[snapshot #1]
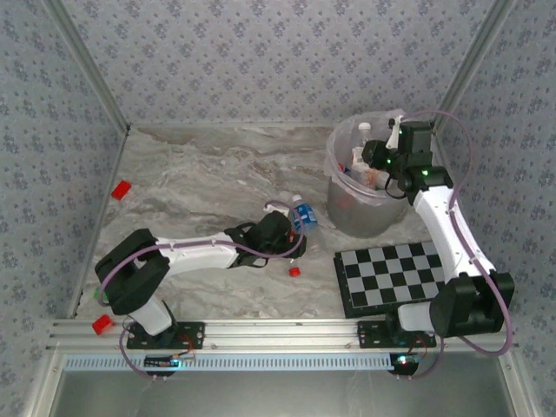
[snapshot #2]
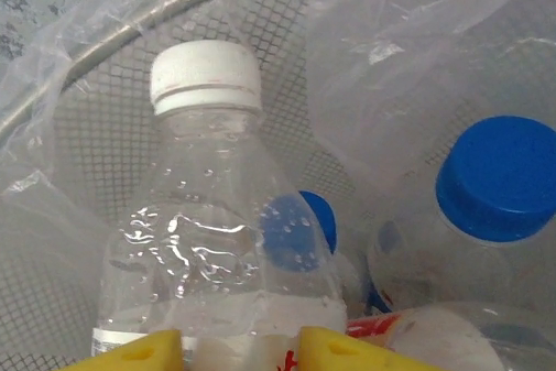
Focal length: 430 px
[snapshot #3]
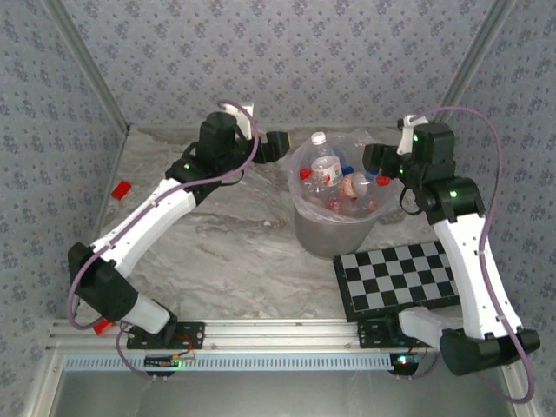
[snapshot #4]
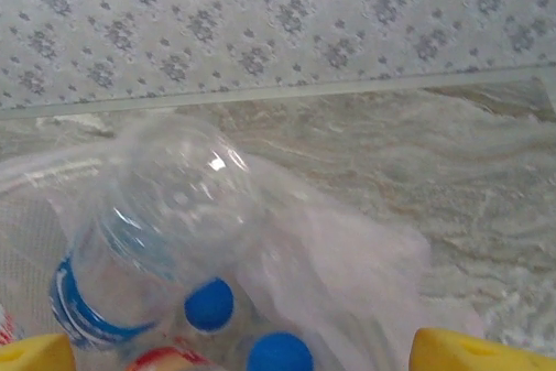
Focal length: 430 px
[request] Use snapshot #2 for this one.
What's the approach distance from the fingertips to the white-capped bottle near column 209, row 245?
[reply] 1.1 cm
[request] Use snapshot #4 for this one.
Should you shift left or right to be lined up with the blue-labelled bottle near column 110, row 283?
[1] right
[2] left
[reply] [2]
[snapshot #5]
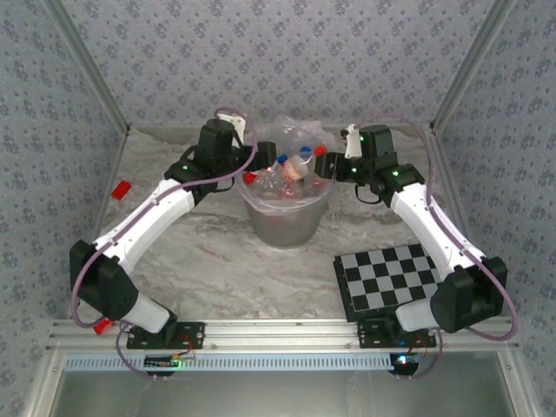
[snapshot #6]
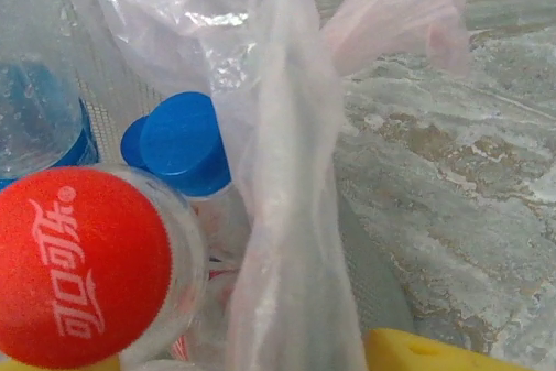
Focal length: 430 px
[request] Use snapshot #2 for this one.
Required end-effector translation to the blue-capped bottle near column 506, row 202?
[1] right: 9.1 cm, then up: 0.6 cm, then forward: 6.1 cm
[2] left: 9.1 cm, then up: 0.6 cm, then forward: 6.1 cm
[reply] [1]
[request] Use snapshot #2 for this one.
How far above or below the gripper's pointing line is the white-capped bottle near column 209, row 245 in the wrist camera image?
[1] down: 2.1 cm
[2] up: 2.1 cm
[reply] [2]
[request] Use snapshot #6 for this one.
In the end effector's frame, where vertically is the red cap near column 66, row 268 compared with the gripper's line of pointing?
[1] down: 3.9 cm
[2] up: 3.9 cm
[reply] [2]
